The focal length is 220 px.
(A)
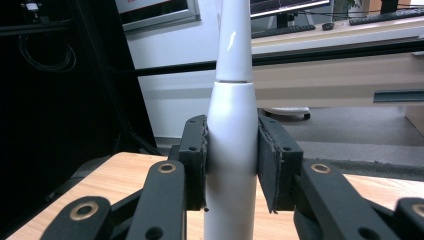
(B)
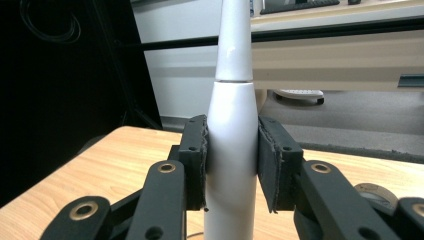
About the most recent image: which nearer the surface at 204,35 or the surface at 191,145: the surface at 191,145
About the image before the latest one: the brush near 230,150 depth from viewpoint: 92 mm
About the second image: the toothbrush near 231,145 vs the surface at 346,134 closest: the toothbrush near 231,145
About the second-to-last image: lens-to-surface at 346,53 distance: 843 mm
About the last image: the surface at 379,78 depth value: 1046 mm
